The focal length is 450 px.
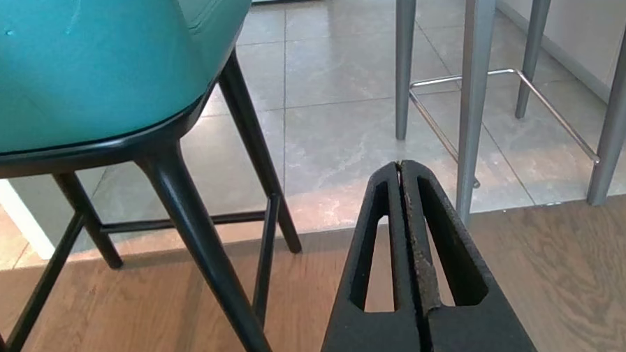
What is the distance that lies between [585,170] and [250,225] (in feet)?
2.891

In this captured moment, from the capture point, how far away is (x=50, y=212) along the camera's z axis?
1065 millimetres

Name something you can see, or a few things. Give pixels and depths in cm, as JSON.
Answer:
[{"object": "teal stool", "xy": [54, 41], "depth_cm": 32.3}]

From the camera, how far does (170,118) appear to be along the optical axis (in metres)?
0.417

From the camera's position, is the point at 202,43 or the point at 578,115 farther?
the point at 578,115

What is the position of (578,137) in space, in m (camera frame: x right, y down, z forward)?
(0.633, -0.094, 0.996)

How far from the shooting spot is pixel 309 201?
114.7 centimetres

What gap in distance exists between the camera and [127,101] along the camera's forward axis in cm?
37.7

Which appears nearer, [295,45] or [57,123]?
[57,123]

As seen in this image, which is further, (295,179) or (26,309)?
(295,179)

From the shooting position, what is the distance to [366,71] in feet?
5.542

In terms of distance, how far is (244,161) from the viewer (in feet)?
4.319

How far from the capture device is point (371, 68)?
1.706 metres

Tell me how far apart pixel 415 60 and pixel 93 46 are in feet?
5.077

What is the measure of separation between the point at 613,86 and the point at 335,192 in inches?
26.59

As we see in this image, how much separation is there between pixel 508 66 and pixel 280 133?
35.12 inches

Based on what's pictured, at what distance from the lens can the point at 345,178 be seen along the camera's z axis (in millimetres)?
1201

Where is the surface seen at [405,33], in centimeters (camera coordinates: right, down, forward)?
(23.7, -35.9, 111.7)
